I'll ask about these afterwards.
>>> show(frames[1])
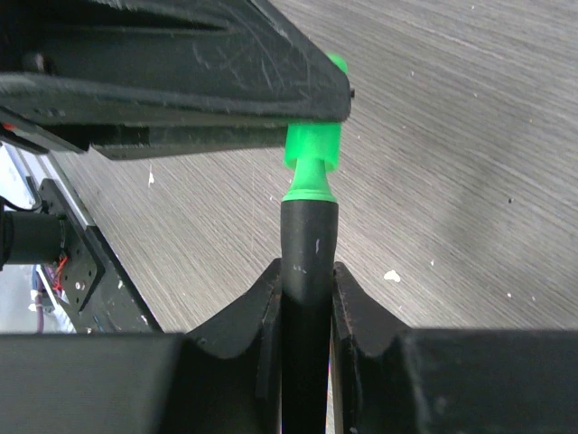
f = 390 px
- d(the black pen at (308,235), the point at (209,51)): 0.05 m
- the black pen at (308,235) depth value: 0.11 m
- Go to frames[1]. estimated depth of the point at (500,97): 0.21 m
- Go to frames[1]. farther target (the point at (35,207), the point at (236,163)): the point at (35,207)
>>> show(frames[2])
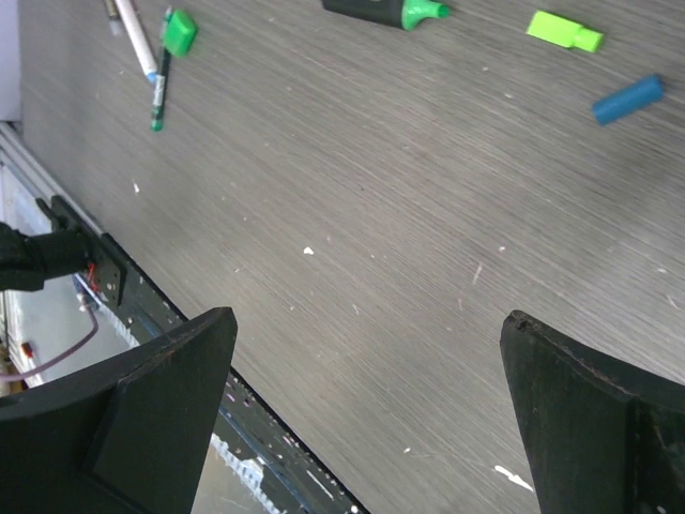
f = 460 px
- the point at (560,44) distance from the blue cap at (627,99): 0.05 m
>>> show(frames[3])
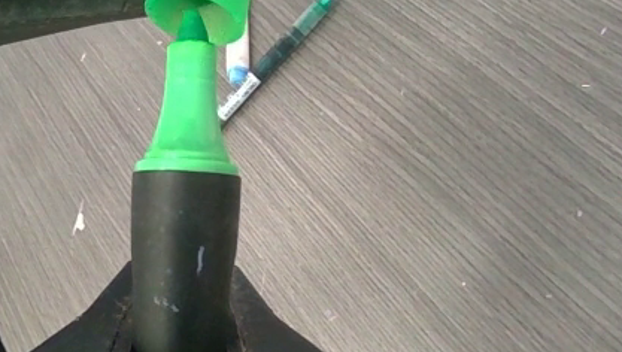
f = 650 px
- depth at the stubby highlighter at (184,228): 0.09 m
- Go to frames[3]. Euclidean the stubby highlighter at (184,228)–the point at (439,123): 0.24 m
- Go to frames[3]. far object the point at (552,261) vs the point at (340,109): the point at (340,109)
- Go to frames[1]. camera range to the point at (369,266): 0.26 m
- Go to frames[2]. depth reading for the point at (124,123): 0.55 m
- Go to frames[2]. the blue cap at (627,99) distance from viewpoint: 0.22 m
